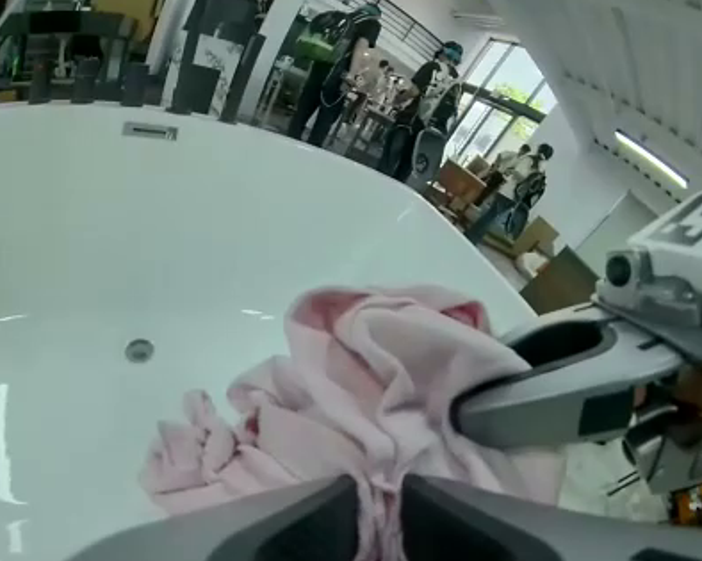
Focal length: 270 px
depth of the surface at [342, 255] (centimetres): 82.6
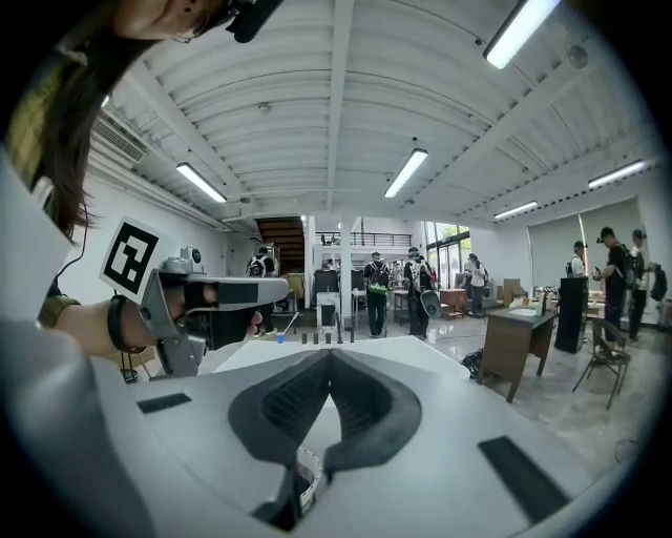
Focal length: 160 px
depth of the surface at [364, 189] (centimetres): 278.4
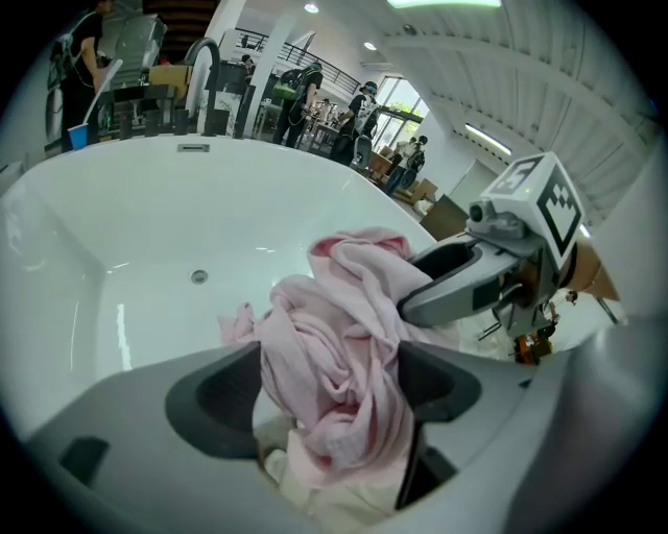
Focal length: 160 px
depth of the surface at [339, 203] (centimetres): 76.7
